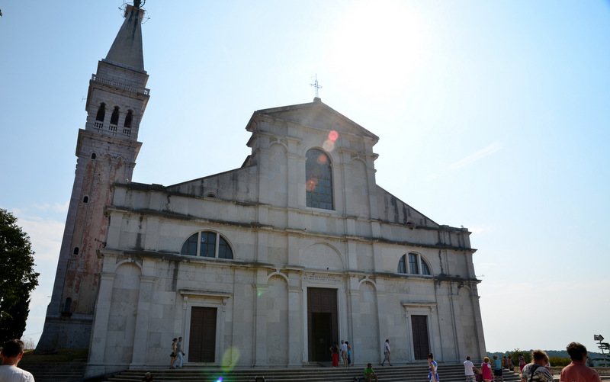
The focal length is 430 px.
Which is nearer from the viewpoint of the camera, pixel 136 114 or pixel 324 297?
pixel 324 297

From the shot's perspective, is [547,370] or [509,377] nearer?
[547,370]

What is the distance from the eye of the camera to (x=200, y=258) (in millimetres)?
21266

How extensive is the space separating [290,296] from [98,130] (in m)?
25.1

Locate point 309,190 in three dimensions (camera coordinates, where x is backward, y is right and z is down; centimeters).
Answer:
(-2592, 30, -5)

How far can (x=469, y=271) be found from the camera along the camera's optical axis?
2798cm

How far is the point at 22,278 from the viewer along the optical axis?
27328mm

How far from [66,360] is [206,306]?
28.7ft

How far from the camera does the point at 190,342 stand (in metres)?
20.2

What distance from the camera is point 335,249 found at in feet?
81.3

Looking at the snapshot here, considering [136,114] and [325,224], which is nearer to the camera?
[325,224]

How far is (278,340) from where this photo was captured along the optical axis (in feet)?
71.1

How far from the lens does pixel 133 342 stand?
19.0 metres

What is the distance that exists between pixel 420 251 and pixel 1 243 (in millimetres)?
25796

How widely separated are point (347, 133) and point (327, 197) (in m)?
4.71

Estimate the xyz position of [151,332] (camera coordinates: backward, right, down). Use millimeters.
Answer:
(-19453, -6982, 6445)

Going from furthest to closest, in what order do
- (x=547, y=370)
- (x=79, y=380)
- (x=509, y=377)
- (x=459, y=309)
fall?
(x=459, y=309) > (x=509, y=377) > (x=79, y=380) > (x=547, y=370)

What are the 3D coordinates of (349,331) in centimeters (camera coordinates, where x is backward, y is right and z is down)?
(-2342, 244, 768)

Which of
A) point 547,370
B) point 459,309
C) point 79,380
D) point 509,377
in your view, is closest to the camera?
point 547,370

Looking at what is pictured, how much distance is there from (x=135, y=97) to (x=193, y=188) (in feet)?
70.5

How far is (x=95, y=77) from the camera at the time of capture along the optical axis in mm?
39031

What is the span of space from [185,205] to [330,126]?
35.5 feet

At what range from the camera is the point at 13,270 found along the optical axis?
25.9 metres
